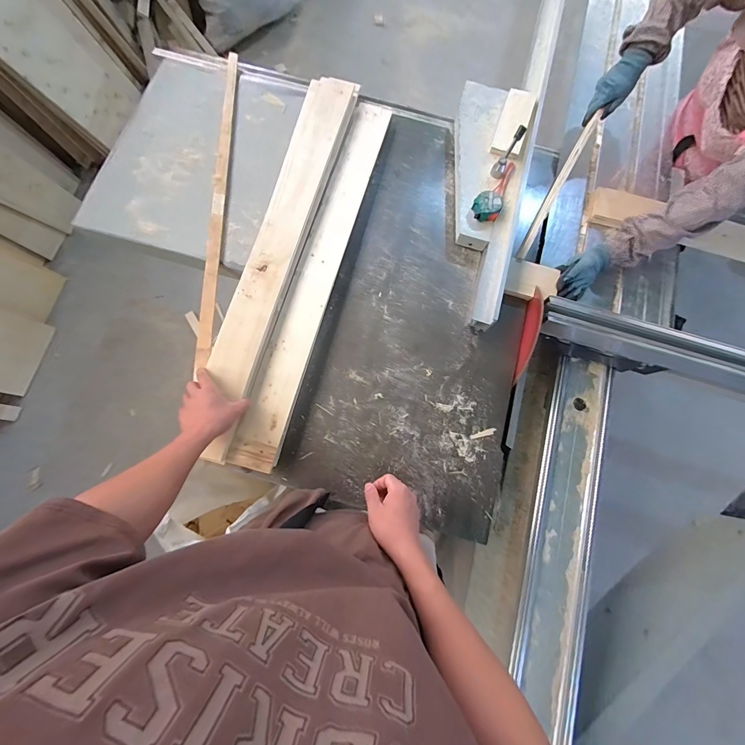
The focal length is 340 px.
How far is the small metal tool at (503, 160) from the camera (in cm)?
79.9
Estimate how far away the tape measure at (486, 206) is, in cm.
79.0
